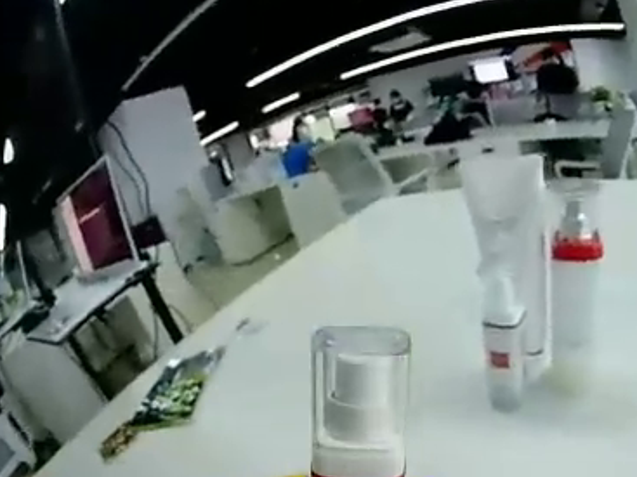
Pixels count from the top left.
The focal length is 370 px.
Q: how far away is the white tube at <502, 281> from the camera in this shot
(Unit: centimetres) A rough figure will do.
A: About 23 cm
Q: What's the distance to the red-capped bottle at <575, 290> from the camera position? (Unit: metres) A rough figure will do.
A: About 0.19 m
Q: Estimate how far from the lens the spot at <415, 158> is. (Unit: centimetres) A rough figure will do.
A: About 254 cm
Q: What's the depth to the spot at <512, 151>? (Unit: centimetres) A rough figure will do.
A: About 193 cm
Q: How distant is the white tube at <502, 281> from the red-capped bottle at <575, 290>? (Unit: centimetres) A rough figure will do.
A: About 5 cm
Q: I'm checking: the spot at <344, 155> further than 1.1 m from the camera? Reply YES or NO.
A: YES
